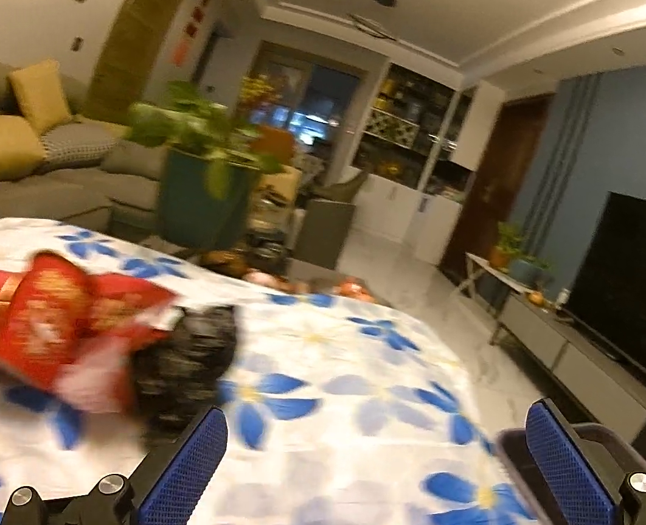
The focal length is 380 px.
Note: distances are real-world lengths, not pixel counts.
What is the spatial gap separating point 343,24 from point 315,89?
995 millimetres

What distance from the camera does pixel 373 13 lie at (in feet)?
11.82

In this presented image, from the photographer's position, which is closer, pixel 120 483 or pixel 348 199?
pixel 120 483

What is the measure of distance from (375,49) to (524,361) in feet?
13.84

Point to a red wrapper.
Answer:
[40, 325]

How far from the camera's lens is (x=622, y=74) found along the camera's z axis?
1.90 metres

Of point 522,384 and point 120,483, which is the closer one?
point 120,483

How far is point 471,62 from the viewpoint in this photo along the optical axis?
12.799 ft

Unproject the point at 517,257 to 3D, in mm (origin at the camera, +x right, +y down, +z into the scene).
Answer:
(1417, -68, 2468)

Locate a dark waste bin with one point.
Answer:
(514,453)

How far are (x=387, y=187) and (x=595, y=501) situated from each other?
5.00 metres

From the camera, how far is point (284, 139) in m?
3.02

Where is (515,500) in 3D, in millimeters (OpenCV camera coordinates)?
(138, 175, 205)

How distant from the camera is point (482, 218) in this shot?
374.6cm

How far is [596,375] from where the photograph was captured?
1.28 m

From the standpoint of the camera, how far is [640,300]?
53.75 inches

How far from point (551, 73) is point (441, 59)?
1.79 m

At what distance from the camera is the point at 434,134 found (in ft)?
15.45

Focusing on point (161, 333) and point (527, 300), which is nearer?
point (161, 333)
